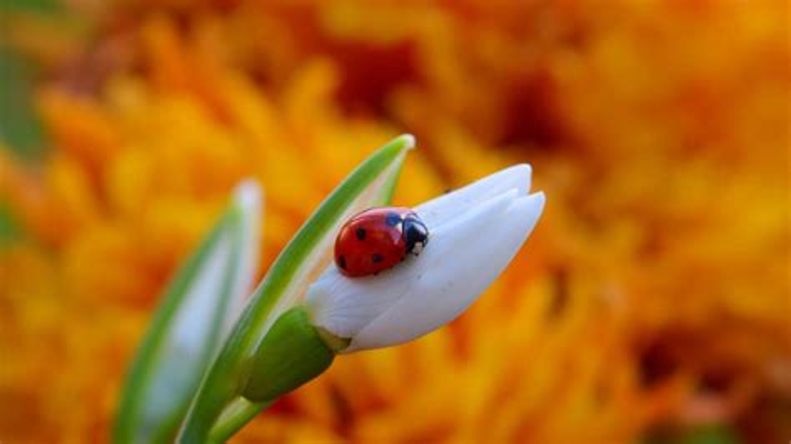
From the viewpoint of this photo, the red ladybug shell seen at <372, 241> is 14 centimetres away.
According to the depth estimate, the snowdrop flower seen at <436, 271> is 14 centimetres from the camera.
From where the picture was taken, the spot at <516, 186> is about 14 centimetres away.
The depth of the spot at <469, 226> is 14 centimetres.
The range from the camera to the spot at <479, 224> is 14 centimetres.
